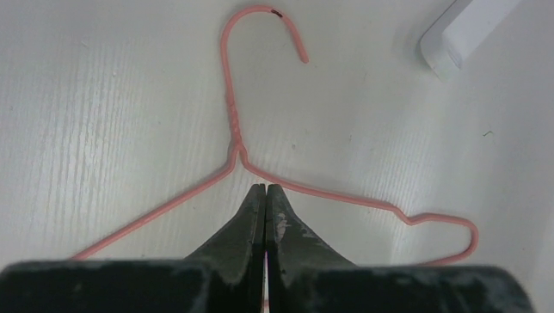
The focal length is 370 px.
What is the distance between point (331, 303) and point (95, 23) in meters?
0.236

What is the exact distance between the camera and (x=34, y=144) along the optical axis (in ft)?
0.731

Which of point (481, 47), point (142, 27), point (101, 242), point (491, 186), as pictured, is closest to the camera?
point (142, 27)

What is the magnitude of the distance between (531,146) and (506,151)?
0.026 meters

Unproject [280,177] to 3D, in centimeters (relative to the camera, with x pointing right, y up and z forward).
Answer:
(0.3, -1.5, 26.9)

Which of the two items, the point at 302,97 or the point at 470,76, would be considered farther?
the point at 470,76

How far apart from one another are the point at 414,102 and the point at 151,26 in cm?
19.5

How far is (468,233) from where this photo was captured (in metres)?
0.324

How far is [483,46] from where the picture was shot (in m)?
0.288

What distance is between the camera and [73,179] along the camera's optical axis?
0.233 metres

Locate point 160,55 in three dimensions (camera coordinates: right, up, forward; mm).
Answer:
(-73, 64, 231)

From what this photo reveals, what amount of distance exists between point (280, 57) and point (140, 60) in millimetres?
90

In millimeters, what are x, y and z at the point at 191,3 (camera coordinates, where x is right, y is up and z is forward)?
(-54, 96, 229)

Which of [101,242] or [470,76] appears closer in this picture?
[101,242]

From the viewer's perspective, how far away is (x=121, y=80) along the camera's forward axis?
0.748 ft

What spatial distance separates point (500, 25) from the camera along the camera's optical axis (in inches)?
11.34

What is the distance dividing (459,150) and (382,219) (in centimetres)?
8.5

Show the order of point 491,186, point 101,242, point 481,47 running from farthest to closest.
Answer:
1. point 491,186
2. point 481,47
3. point 101,242

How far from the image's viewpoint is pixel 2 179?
0.730 ft

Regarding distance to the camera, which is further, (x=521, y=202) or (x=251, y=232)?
(x=521, y=202)

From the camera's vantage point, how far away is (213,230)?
10.42 inches

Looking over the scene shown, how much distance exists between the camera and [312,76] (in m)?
0.258

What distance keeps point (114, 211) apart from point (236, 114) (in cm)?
10.3
